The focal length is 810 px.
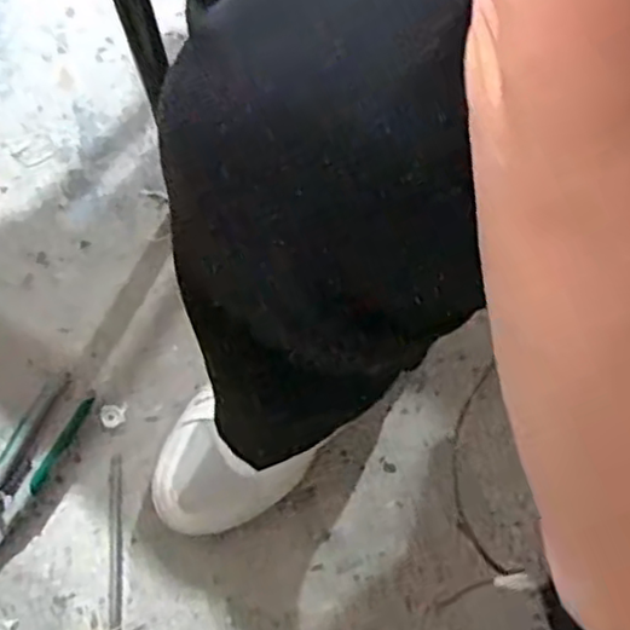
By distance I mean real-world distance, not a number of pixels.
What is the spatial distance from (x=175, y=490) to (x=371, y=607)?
0.179 metres

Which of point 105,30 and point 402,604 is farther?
point 105,30

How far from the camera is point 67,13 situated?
79.5 centimetres

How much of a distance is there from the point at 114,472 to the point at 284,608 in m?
0.174

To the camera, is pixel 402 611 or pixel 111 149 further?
pixel 111 149

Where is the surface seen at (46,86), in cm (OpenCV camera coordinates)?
(-25.7, -22.0, 77.8)

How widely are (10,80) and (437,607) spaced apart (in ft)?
1.991

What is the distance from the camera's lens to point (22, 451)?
0.670 m

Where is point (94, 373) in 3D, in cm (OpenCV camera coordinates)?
(-18.4, 4.8, 69.7)

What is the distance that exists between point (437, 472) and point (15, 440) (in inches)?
13.52

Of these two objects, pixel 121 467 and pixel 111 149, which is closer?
pixel 121 467

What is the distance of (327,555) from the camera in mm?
661

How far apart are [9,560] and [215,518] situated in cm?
16.8

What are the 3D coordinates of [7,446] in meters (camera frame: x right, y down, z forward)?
(-0.246, 0.105, 0.674)

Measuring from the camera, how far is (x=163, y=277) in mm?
709

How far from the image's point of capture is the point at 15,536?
662 millimetres

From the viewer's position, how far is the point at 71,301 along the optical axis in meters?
0.711

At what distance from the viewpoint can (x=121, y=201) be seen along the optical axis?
0.741 meters

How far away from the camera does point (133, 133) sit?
2.500ft

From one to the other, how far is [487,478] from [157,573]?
27.2 cm

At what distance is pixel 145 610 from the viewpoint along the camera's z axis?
64.7cm

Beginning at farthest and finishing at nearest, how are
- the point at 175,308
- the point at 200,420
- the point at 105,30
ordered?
1. the point at 105,30
2. the point at 175,308
3. the point at 200,420

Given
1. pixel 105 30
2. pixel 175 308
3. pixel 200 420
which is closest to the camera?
pixel 200 420
